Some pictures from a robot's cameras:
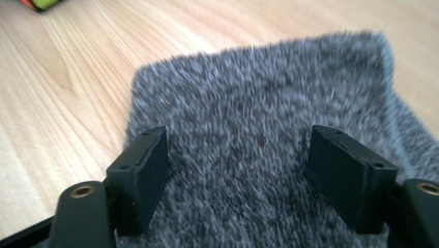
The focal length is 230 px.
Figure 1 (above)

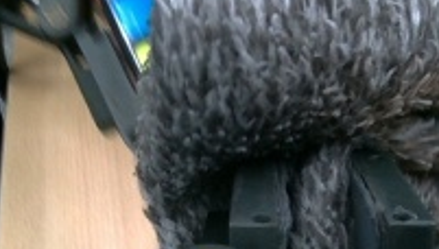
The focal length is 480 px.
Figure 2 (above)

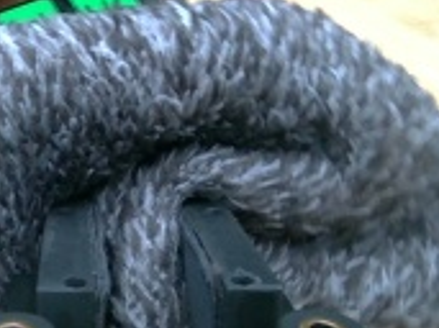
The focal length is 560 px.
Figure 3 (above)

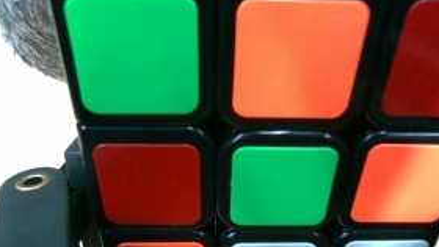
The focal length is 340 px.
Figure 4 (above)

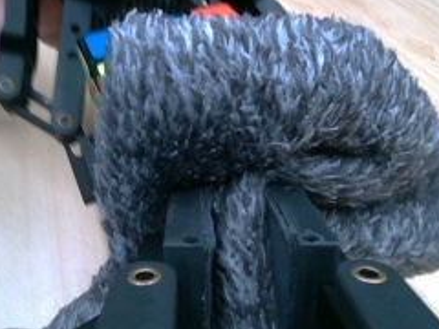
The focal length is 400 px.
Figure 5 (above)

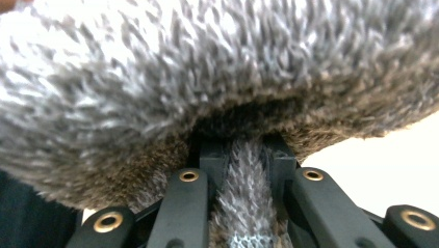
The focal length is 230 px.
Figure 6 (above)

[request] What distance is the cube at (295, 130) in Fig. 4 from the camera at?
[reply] 58 millimeters.
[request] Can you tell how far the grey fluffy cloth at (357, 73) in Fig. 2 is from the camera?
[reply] 80 millimeters.
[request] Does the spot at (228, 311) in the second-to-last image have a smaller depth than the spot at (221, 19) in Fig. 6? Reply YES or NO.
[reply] NO.
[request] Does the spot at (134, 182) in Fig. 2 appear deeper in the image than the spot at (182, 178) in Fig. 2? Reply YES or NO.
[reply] YES.
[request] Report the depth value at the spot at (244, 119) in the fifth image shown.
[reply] 87 millimeters.
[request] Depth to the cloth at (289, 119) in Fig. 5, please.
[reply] 88 millimeters.
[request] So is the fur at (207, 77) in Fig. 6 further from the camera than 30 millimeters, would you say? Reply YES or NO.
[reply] YES.
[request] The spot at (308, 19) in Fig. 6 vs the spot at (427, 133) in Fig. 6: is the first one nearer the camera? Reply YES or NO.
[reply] YES.
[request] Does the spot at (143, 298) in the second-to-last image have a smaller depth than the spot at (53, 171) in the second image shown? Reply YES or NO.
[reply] YES.
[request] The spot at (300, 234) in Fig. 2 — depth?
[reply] 84 millimeters.
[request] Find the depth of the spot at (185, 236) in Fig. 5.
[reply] 76 millimeters.
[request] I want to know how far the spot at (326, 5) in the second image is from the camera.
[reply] 80 millimeters.
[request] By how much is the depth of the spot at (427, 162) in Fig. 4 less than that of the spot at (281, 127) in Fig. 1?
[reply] 51 millimeters.
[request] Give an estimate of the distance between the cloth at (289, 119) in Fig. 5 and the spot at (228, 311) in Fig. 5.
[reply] 44 millimeters.
